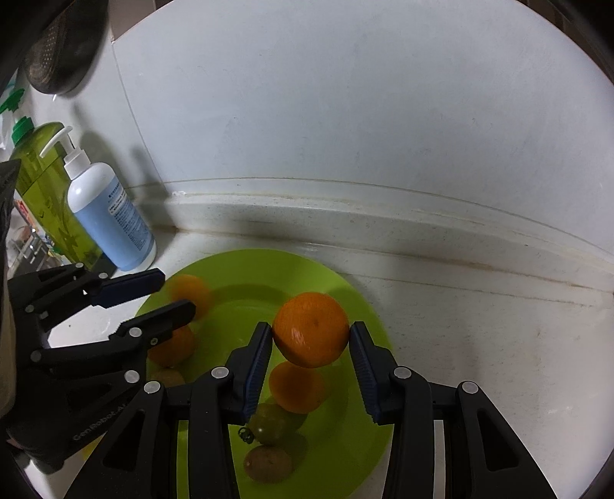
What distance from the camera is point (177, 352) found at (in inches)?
5.41

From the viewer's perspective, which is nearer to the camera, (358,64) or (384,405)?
(384,405)

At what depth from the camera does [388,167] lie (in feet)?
0.536

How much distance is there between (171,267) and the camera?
227 millimetres

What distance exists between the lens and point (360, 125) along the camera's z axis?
0.465ft

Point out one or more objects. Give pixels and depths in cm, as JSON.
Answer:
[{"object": "green plate", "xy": [368, 314], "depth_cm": 15.7}]

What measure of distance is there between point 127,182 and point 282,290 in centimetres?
25.6

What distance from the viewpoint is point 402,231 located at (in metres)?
0.190

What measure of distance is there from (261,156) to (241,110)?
4.4cm

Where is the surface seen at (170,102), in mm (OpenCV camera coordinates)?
(-120, -139, 142)

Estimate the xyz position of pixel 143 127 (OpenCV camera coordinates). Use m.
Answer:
(-0.167, -0.137, 0.163)

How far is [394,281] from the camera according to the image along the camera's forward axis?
19.6 cm

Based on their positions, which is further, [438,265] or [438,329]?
[438,265]

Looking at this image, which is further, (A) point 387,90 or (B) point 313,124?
(B) point 313,124

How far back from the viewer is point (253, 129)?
160mm

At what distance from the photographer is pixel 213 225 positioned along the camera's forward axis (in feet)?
0.792

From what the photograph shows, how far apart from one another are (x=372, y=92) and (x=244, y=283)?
173 mm

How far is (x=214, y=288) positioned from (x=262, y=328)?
98 mm
